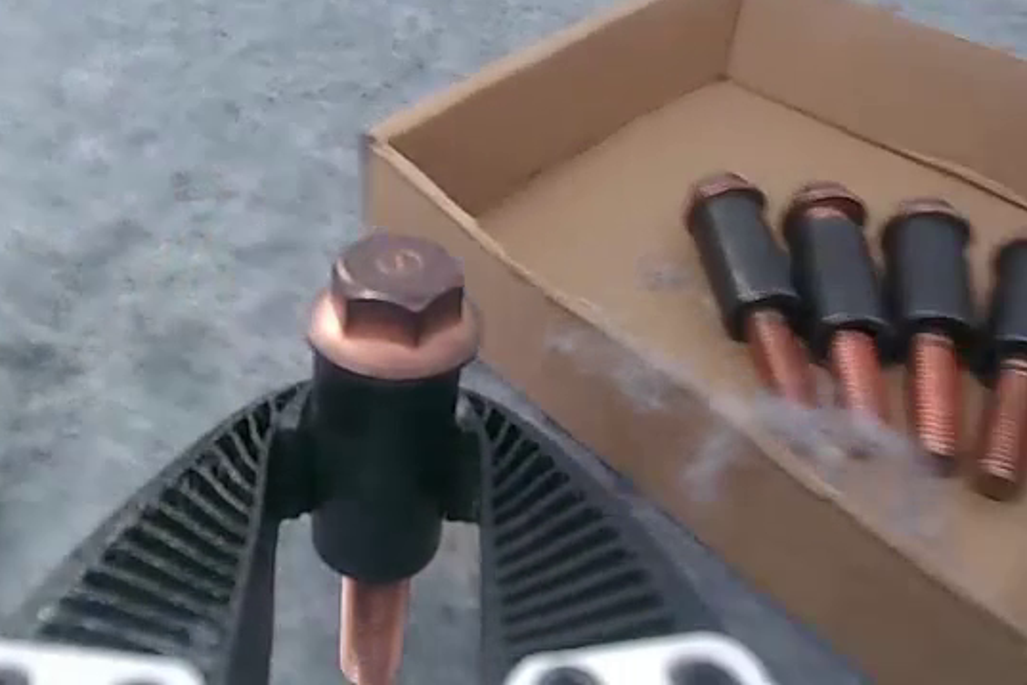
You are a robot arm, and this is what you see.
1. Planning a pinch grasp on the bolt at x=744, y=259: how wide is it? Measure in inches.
Something like 0.6 in.
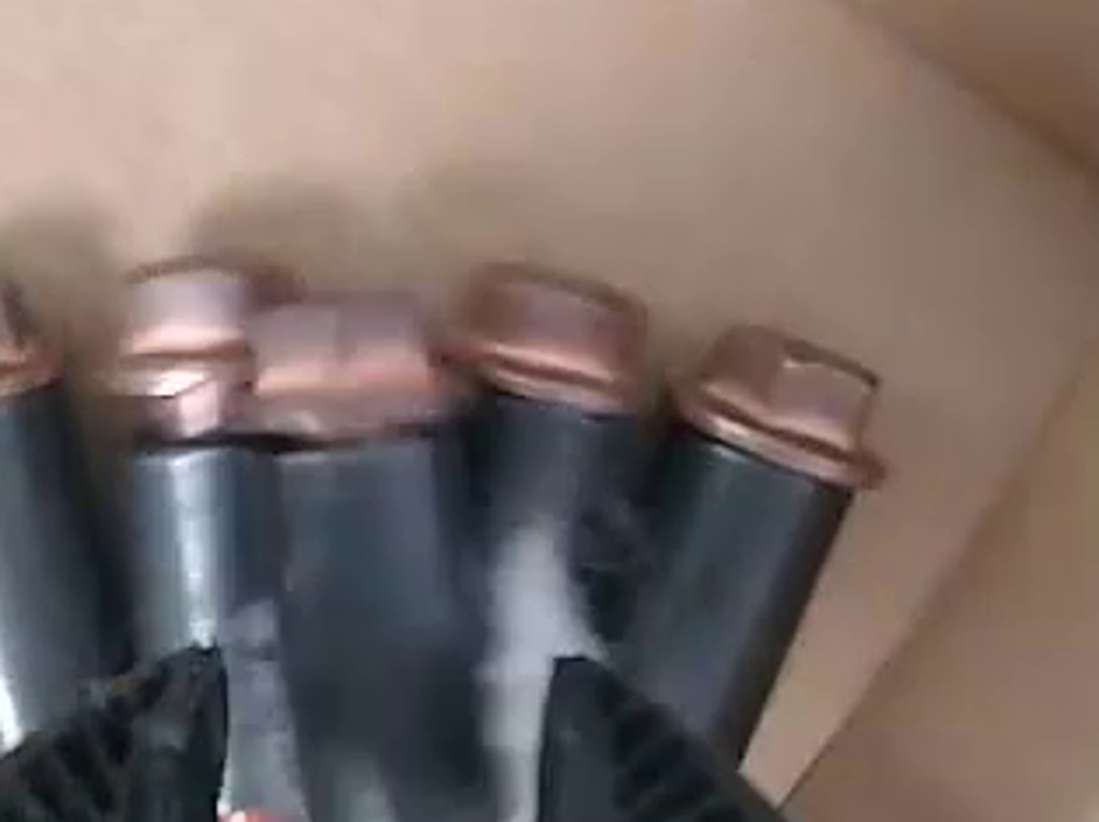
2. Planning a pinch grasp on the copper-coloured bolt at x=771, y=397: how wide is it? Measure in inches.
Something like 0.7 in.
